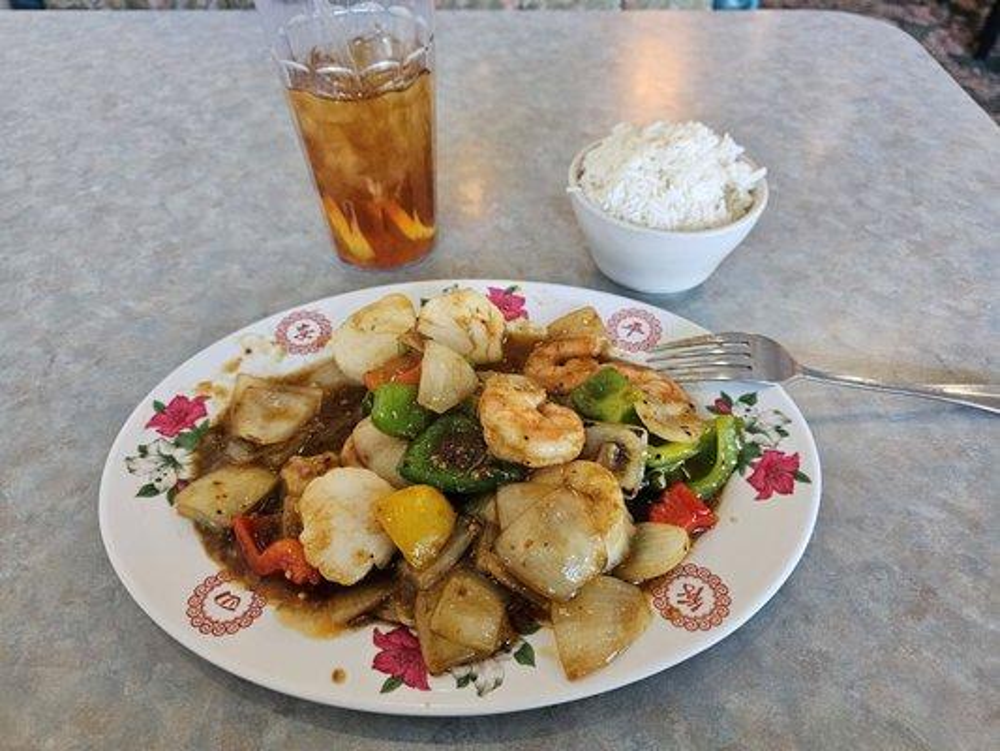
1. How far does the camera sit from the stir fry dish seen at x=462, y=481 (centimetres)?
52.1
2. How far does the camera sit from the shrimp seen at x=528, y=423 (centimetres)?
51.6
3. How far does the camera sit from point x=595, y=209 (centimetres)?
65.2
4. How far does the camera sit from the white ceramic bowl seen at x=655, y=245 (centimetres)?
64.3
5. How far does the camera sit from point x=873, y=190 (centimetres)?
79.5
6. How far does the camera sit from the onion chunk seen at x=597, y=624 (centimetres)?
48.1
